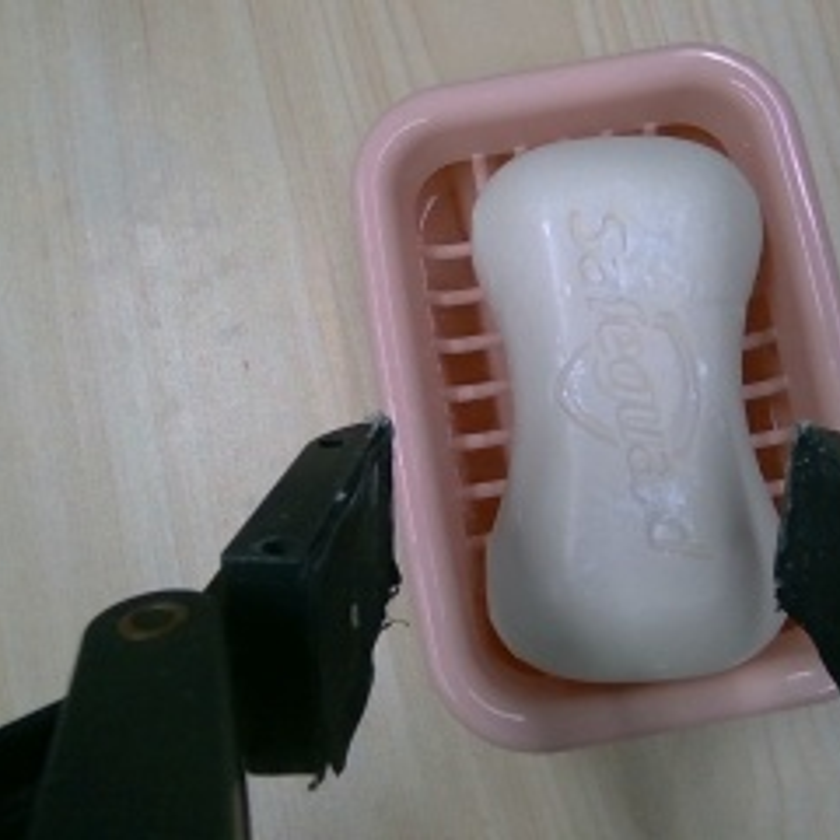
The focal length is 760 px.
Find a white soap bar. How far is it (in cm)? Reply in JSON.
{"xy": [631, 411], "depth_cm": 12.1}
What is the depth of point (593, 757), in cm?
16.0
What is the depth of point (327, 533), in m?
0.074
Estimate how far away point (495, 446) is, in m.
0.141
